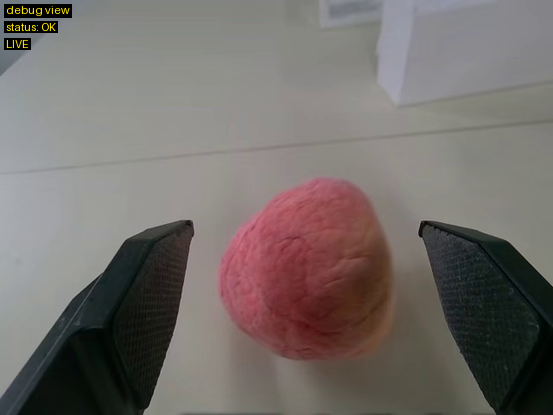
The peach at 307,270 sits 0.102 m from the camera.
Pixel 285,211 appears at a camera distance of 0.116 m.
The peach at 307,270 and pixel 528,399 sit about 0.057 m from each other.
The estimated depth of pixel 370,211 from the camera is 0.115 m.
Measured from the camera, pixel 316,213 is 0.111 m away.
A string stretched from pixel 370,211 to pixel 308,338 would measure 0.046 m.
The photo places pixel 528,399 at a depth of 0.061 m.
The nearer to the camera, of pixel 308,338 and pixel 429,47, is pixel 308,338.
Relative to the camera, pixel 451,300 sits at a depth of 0.087 m.
